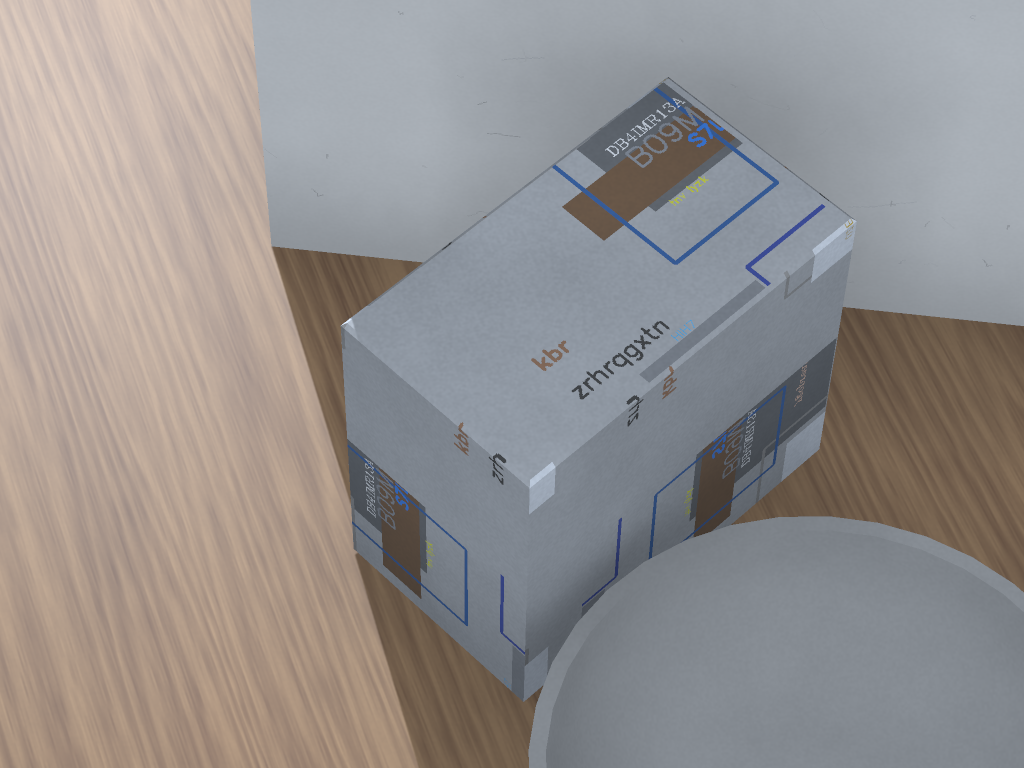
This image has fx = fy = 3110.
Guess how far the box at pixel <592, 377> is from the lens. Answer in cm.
52.8

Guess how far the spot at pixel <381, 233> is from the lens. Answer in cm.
62.9

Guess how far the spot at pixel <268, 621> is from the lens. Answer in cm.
58.6

